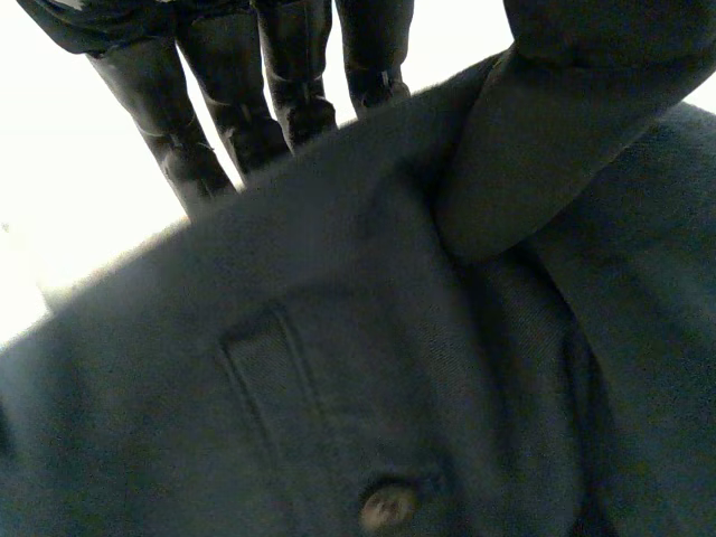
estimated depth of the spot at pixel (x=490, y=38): 0.628 metres
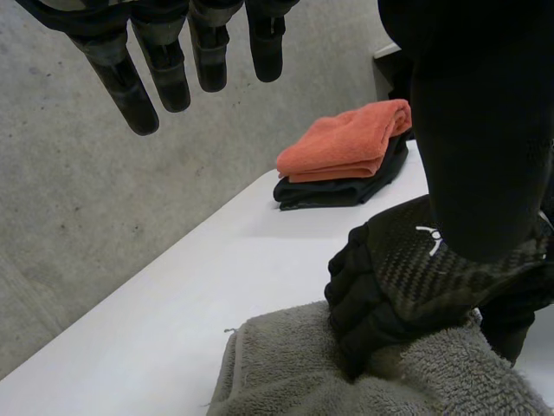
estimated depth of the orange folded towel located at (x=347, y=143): 0.546 metres
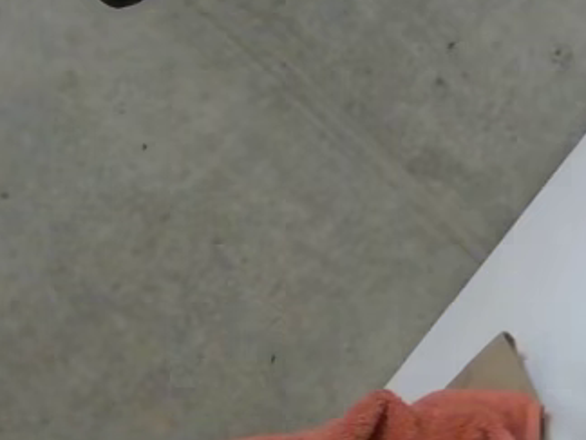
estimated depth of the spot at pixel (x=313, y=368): 0.688 metres
